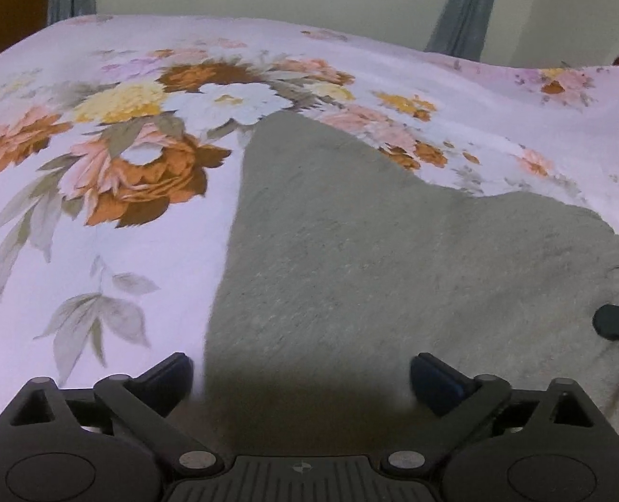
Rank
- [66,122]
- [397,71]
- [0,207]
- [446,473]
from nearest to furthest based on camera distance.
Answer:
[446,473] < [0,207] < [66,122] < [397,71]

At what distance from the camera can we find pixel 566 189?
392 mm

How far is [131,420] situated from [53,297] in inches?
4.98

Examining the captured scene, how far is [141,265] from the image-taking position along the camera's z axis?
0.587 ft

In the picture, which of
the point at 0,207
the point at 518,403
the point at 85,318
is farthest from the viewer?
the point at 0,207

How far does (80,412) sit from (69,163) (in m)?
0.226

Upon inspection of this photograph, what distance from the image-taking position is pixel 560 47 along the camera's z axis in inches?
46.63

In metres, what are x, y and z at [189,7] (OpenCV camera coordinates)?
(-0.523, -1.095, 1.247)

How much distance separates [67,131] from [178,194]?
15.5 centimetres

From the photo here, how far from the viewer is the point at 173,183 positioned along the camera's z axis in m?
0.231

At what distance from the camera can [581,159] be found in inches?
19.58

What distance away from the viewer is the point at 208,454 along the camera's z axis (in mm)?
61

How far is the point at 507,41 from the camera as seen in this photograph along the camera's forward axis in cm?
144.7

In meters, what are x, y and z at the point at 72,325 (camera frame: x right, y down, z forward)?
(-0.117, 0.036, 0.144)

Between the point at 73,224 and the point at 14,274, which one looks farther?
the point at 73,224

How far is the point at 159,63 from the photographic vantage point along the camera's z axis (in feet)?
1.363

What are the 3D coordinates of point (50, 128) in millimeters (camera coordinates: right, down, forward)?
(-244, -121, 258)

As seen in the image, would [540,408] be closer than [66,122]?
Yes

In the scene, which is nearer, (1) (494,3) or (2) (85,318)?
(2) (85,318)

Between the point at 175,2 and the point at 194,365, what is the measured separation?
167.6cm

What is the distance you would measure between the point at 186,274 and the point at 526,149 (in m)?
0.507

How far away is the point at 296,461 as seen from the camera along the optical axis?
0.060 meters

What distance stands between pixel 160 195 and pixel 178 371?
0.139 metres
